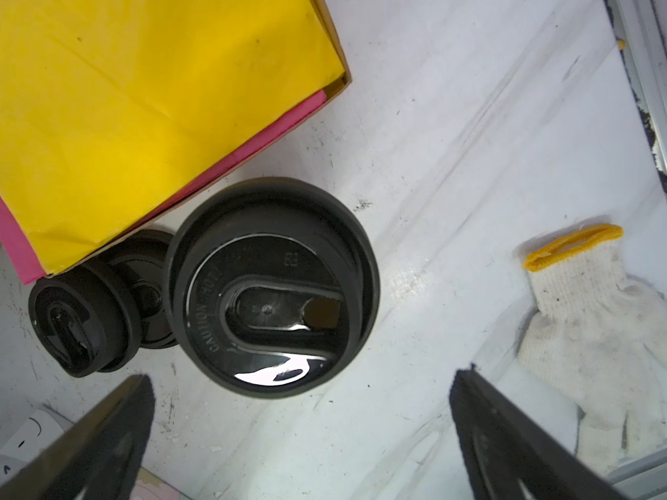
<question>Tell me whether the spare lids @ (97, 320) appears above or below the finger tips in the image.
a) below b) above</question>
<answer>b</answer>
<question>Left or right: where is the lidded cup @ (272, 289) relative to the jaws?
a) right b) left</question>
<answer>b</answer>
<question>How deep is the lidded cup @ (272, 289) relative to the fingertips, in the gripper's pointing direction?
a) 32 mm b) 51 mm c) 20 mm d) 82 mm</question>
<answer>a</answer>
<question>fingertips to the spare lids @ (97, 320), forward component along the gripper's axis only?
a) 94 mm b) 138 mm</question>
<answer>a</answer>
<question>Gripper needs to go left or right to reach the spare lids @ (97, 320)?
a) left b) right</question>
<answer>a</answer>
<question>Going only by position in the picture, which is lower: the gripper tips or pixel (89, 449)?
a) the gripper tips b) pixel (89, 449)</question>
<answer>b</answer>
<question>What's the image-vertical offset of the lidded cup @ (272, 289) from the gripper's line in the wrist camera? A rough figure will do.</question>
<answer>9 mm up</answer>
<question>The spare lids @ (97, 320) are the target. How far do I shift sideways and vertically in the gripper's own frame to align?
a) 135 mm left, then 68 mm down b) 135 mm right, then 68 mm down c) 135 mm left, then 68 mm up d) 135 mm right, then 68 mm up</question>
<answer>a</answer>
